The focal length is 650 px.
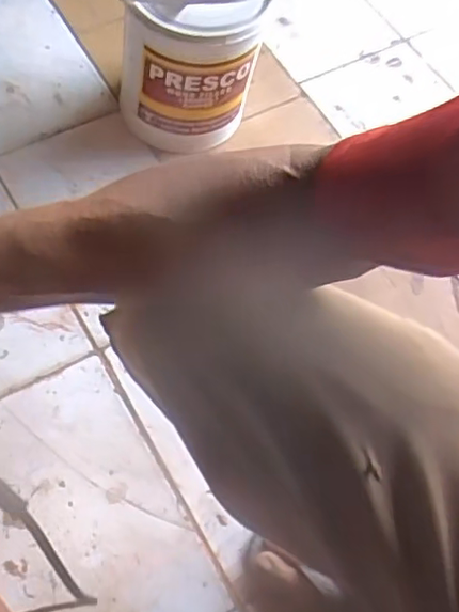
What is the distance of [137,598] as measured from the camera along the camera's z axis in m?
0.64

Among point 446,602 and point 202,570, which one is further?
point 202,570

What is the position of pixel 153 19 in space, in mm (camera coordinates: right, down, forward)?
(-89, -315, 723)

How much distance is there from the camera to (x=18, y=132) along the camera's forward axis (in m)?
0.85

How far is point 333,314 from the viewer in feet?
1.38

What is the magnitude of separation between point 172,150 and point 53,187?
0.17 meters

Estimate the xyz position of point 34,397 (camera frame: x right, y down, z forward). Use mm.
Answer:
(-222, 103, 702)

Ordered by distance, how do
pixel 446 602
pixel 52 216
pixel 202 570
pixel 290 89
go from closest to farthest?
pixel 52 216 → pixel 446 602 → pixel 202 570 → pixel 290 89

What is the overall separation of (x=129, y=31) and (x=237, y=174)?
47.7 centimetres

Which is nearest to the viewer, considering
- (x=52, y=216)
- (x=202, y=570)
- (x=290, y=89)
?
(x=52, y=216)

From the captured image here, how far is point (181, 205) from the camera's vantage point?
36.0cm

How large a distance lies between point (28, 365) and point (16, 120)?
0.35 m

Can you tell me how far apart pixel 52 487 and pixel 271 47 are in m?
0.71

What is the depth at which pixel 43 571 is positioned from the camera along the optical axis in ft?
2.06

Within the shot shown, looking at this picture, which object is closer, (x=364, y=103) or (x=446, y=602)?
(x=446, y=602)

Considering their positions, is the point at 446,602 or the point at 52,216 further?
the point at 446,602

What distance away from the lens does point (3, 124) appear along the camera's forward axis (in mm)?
847

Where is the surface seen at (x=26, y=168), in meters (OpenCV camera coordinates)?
(-0.274, -0.184, 0.838)

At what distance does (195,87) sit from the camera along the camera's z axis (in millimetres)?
800

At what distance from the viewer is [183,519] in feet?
2.23

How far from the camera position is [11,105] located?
0.86 m

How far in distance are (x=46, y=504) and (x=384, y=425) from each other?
1.296 feet

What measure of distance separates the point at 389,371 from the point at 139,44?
519 millimetres
